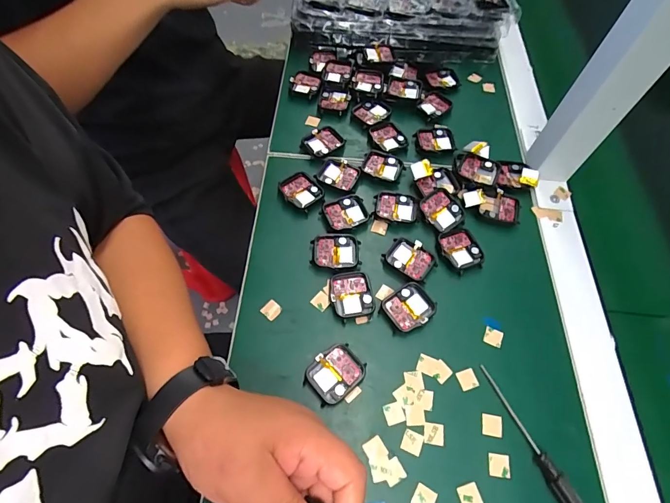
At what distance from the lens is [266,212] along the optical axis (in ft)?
1.328

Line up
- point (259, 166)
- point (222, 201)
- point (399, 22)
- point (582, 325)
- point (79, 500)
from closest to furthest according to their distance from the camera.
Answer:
1. point (79, 500)
2. point (582, 325)
3. point (399, 22)
4. point (222, 201)
5. point (259, 166)

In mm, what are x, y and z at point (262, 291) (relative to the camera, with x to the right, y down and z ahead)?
(-67, 37, 360)

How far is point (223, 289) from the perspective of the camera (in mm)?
679

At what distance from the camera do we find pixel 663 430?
1.394ft

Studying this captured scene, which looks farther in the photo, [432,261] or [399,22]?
[399,22]

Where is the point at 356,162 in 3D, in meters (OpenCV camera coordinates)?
(0.024, -0.100, 0.434)

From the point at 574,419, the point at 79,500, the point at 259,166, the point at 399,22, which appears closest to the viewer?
the point at 79,500

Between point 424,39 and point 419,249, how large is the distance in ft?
1.042

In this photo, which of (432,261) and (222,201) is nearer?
(432,261)

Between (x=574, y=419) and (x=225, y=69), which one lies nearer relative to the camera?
(x=574, y=419)

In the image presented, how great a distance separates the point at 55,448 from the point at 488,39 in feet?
2.029

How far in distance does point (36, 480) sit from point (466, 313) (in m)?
0.327

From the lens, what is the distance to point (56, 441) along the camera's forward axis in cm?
21.6

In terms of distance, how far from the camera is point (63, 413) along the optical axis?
21.9cm

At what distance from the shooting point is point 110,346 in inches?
9.59

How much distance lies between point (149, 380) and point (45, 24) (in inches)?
14.08

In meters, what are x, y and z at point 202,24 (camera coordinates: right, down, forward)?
(-0.225, -0.385, 0.654)

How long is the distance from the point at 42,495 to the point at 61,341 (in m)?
0.085

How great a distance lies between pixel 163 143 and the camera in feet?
2.007

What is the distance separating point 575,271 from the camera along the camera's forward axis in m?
0.385

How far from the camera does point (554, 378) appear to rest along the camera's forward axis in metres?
0.324

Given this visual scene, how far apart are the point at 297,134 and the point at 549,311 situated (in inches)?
12.72
